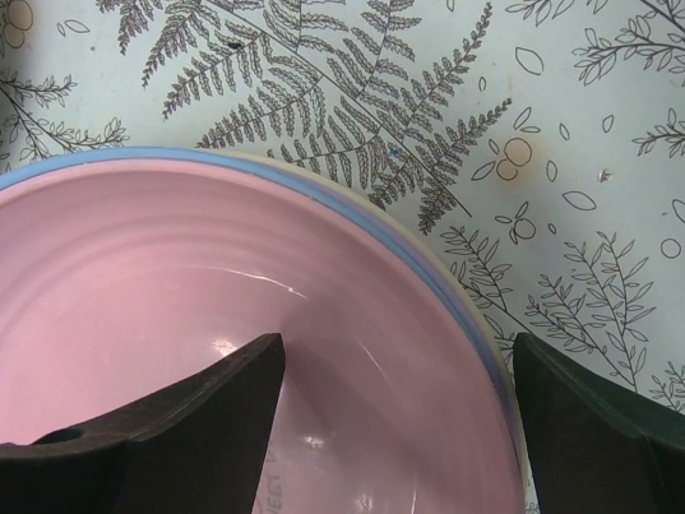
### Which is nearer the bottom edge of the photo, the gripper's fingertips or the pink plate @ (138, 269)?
the gripper's fingertips

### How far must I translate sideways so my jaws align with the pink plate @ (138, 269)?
left 7.6 cm

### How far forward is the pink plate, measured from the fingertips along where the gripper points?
1.5 cm

